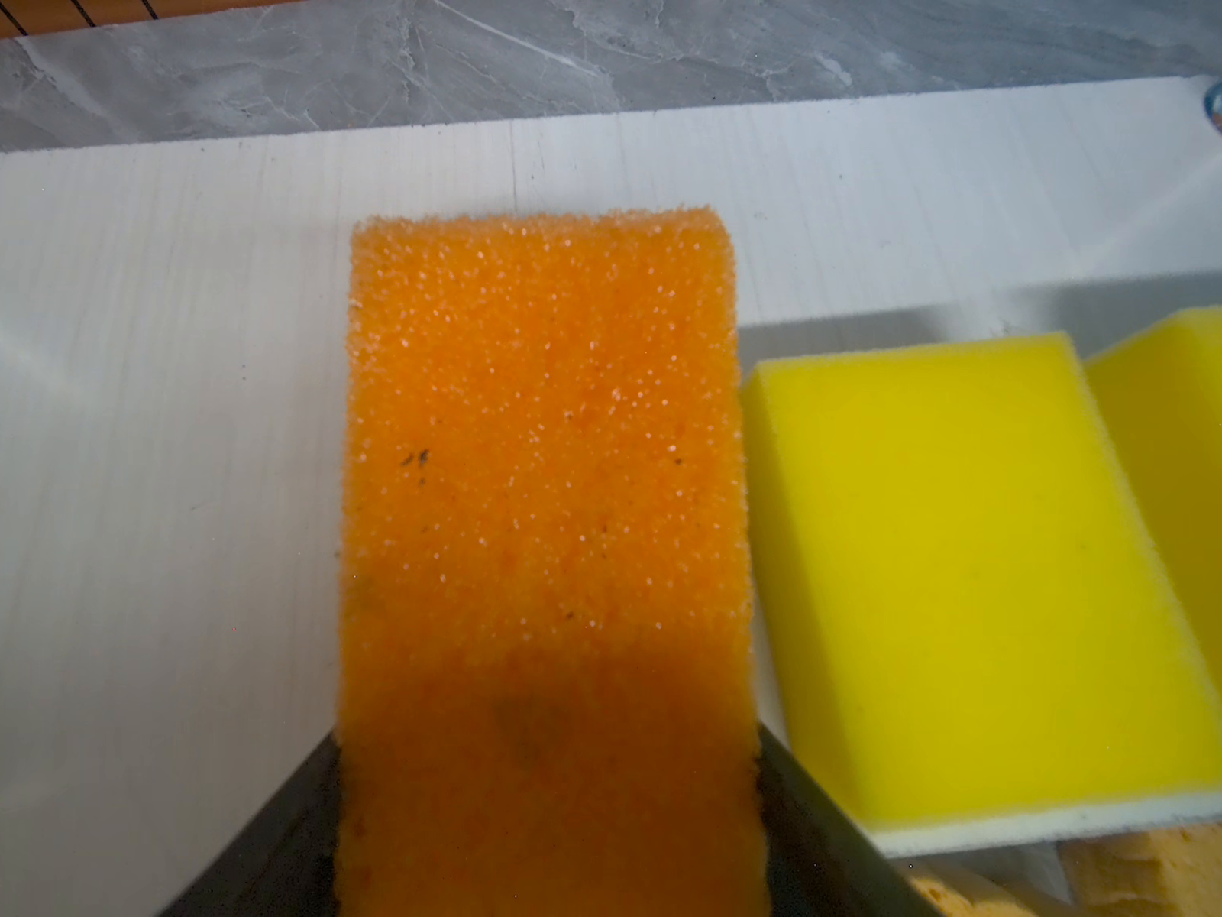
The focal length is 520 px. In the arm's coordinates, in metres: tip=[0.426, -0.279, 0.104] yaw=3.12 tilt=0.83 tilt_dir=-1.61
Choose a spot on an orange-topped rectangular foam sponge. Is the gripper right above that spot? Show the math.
Orange-topped rectangular foam sponge: pixel (549, 704)
Spot straight below the gripper: (544, 747)
Offset right in the image ~ 0.001 m
Offset up in the image ~ 0.008 m
Image right, in the arm's axes = (cos(yaw), sin(yaw)) = (cos(3.12), sin(3.12)) = (-1.000, 0.022)
Image up, in the arm's axes = (-sin(yaw), cos(yaw)) = (-0.022, -1.000)
Move = offset right * image right + offset up * image up = 0.001 * (-1.000, 0.022) + 0.008 * (-0.022, -1.000) = (-0.001, -0.008) m
New position = tip + move = (0.426, -0.279) + (-0.001, -0.008) = (0.425, -0.287) m
Distance to move = sqrt((-0.001)**2 + (-0.008)**2) = 0.008 m
Lined up (within 0.02 m)? 0.008 < 0.02, so yes
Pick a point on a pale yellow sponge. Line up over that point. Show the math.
Pale yellow sponge: pixel (992, 676)
Spot straight below the gripper: (544, 747)
Offset right in the image ~ 0.084 m
Offset up in the image ~ 0.011 m
Image right, in the arm's axes = (cos(yaw), sin(yaw)) = (cos(3.12), sin(3.12)) = (-1.000, 0.022)
Image up, in the arm's axes = (-sin(yaw), cos(yaw)) = (-0.022, -1.000)
Move = offset right * image right + offset up * image up = 0.084 * (-1.000, 0.022) + 0.011 * (-0.022, -1.000) = (-0.084, -0.009) m
New position = tip + move = (0.426, -0.279) + (-0.084, -0.009) = (0.342, -0.288) m
Distance to move = sqrt((-0.084)**2 + (-0.009)**2) = 0.084 m
Lined up already (within 0.02 m)? 0.084 >= 0.02, so no
